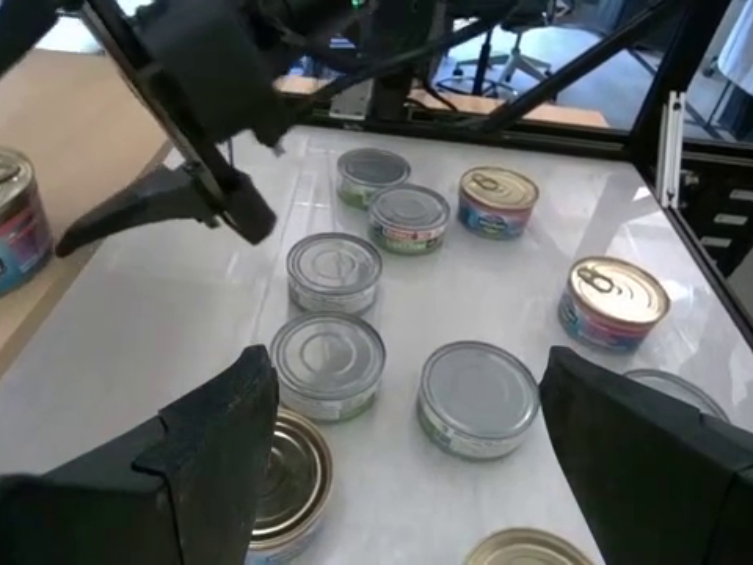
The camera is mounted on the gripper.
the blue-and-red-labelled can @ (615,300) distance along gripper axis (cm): 30.1
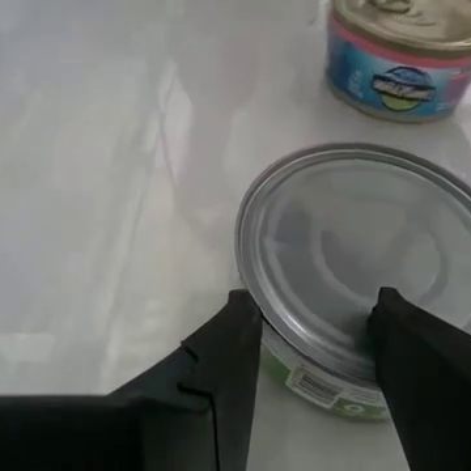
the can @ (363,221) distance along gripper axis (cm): 2.6
